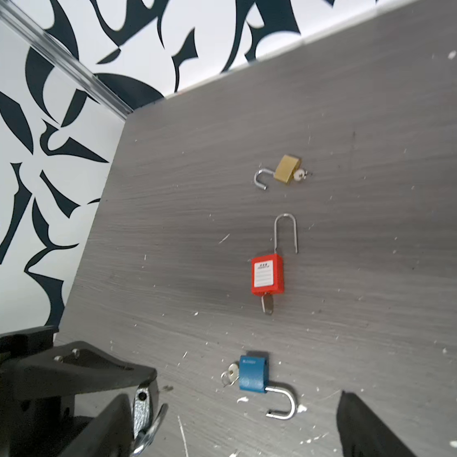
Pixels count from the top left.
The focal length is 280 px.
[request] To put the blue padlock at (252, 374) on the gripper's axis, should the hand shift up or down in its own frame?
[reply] down
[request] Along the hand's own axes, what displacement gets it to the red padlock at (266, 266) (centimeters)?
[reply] right: 4.2, then down: 9.3, then forward: 25.0
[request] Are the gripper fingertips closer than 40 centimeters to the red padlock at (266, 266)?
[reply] Yes
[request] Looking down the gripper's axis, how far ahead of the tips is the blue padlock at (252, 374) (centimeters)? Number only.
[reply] 17.2
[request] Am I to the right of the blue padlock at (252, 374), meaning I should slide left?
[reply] No
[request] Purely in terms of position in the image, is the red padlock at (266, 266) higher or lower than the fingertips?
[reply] Higher
